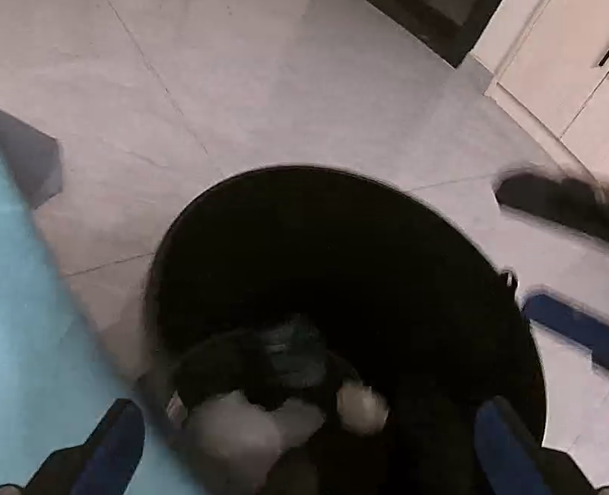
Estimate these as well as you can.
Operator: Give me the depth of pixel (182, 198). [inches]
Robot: Pixel (182, 198) sits about 30.7 inches away.
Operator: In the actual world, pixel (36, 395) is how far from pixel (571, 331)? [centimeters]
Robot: ~27.4 centimeters
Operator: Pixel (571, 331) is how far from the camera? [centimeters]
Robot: 20.4 centimeters or so.
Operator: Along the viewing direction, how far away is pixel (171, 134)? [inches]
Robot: It's about 34.7 inches away.
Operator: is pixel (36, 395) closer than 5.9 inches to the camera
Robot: No
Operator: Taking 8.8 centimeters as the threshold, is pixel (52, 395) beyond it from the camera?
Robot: Yes
